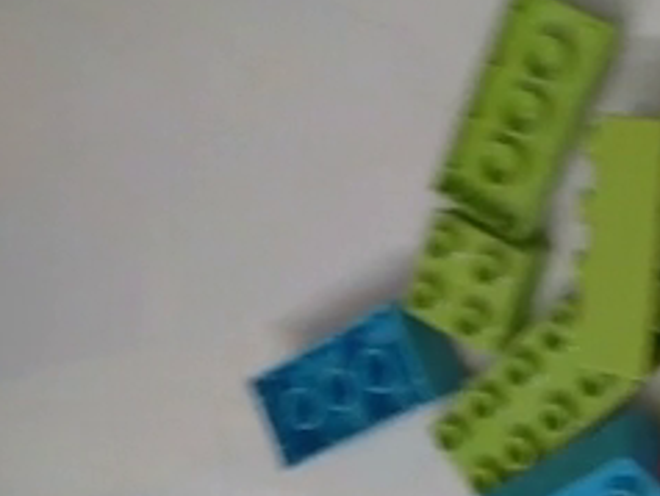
1. If a tracker's offset is estimated x minus true x (rightward positive), and it put the estimate on the blue lego located at [384, 367] when the truth was the lime brick located at [542, 70], is the offset positive or negative?
negative
2. In Hebrew reading order, which of the lime brick located at [542, 70] or the blue lego located at [384, 367] would be read last?
the blue lego
